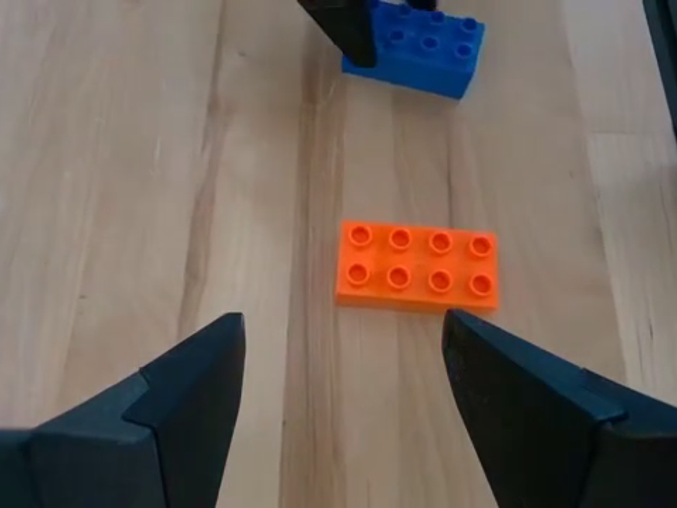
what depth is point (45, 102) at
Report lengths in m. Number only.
0.228

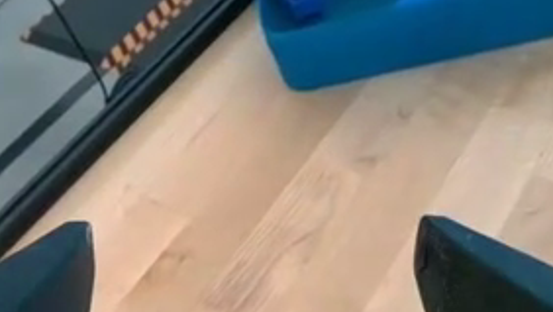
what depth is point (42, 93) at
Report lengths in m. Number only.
2.009

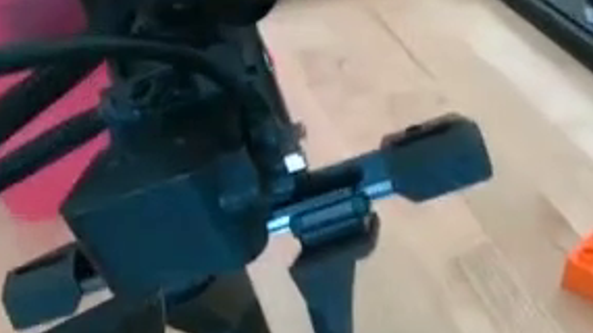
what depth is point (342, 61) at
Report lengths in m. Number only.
0.541

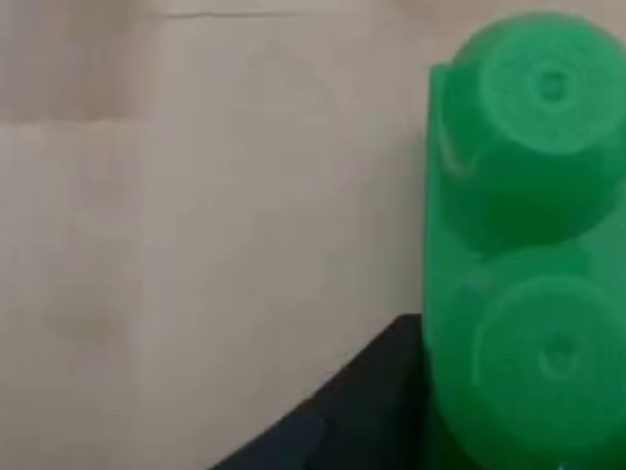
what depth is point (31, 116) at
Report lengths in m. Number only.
0.133

